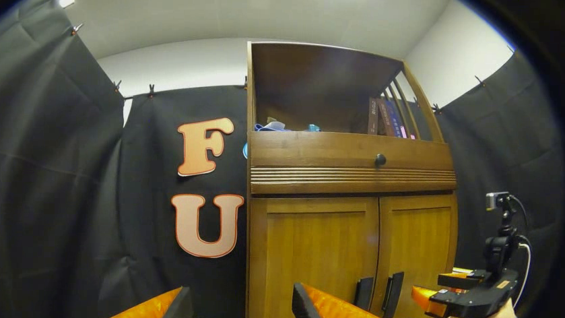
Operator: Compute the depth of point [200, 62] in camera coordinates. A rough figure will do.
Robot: 85 inches
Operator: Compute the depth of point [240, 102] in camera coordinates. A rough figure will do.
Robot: 44 inches
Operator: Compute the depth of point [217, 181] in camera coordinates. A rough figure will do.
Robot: 36 inches
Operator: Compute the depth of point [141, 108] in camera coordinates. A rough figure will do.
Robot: 41 inches
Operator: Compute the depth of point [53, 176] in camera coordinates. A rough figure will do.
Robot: 15 inches
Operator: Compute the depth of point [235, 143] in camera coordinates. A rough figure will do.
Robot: 39 inches
